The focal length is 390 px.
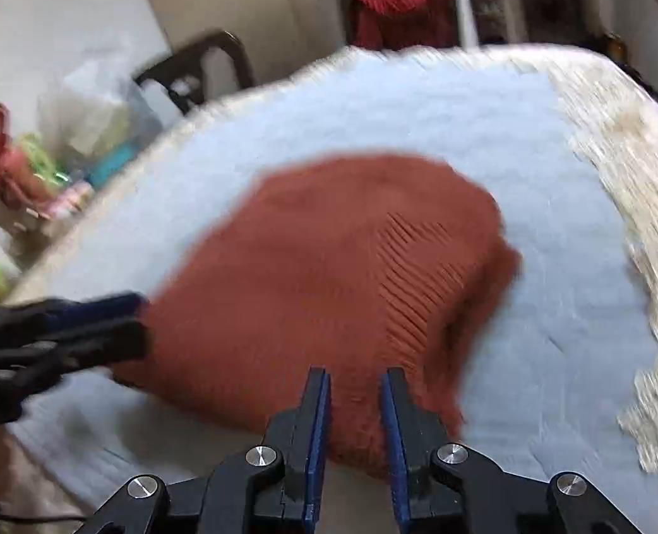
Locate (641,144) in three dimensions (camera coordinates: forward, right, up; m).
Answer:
(0.221, 0.242, 0.100)

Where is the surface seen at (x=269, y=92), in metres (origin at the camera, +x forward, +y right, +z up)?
(0.641, -0.109, 0.310)

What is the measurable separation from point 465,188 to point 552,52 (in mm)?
433

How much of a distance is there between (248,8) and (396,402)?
132.9 cm

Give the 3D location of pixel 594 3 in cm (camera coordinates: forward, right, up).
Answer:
(205.4, 209.3, 219.4)

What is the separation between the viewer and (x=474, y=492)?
6.2 cm

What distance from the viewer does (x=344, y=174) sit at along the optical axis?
23.2 cm

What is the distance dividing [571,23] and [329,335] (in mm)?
3833

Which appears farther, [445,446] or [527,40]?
[527,40]

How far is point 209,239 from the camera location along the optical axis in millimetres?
226

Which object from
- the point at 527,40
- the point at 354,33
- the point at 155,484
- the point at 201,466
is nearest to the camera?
the point at 155,484

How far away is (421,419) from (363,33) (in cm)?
118.9

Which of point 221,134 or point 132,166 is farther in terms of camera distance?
point 132,166

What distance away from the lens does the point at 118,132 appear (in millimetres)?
872

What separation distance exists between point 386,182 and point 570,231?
0.352ft

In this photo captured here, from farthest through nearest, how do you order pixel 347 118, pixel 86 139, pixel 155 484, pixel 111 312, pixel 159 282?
pixel 86 139 → pixel 347 118 → pixel 159 282 → pixel 111 312 → pixel 155 484

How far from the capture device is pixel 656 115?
0.247 m

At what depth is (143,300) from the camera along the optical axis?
0.201 meters

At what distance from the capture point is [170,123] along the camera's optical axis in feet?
3.306

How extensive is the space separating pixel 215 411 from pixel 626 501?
161 mm

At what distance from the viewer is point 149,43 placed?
1138mm

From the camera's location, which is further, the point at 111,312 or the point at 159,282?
the point at 159,282

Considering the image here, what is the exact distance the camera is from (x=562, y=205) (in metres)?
0.202
